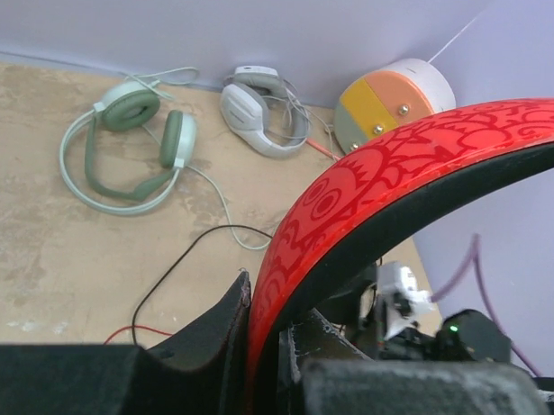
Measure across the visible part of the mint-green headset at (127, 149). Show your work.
True size: about 18.2 cm
Edges: (91, 110), (169, 193)
Apparent size = sqrt((169 - 91)^2 + (193 - 110)^2) = 114 px
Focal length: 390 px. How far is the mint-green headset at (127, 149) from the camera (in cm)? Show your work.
Depth = focal length * true size / apparent size = 390 * 18.2 / 114 = 62.3 cm
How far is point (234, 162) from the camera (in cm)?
80.5
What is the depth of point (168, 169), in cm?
71.6
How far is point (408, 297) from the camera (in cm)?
40.6
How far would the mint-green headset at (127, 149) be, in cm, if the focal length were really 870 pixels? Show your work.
Depth = focal length * true size / apparent size = 870 * 18.2 / 114 = 138.9 cm
